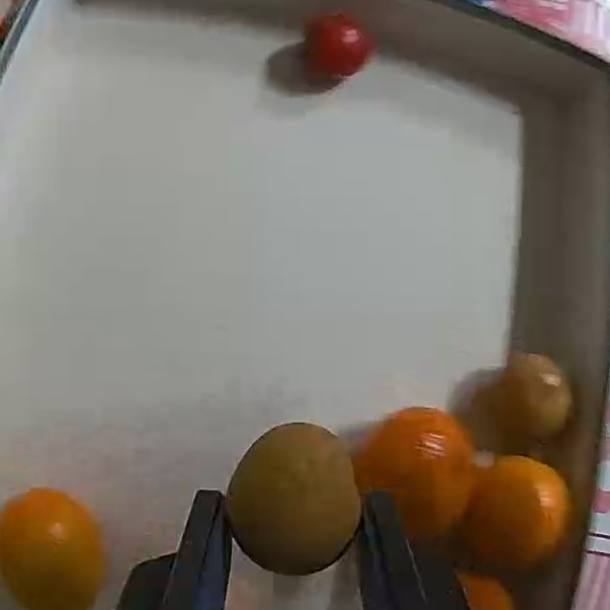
With +z pointing forward from the camera, does the brown fruit @ (529, 395) have the greater z coordinate compared with the round brown-green fruit @ (296, 513)?
Yes
To stop the brown fruit @ (529, 395) from being pushed sideways into the round brown-green fruit @ (296, 513), which side of the brown fruit @ (529, 395) should a stopper go on, left or right, as the camera sees it?
Left
With one ping from a sonar on the camera, would it pick up the echo off the cherry tomato @ (337, 46) before the one off the round brown-green fruit @ (296, 513)?
No
If every pixel's x were replaced by width minus x, which side would the white shallow box @ (205, 233) land on, left or right?
Right
If the image were rotated 180 degrees in its own plane, which side of the round brown-green fruit @ (296, 513) would the yellow-orange fruit @ (49, 551) be on, left or right?
Right
Suppose a detector swapped the horizontal pixel positions of the brown fruit @ (529, 395) and the yellow-orange fruit @ (49, 551), with x growing rightward. Would the x-value it gives the yellow-orange fruit @ (49, 551) be too small or too large?
Too large
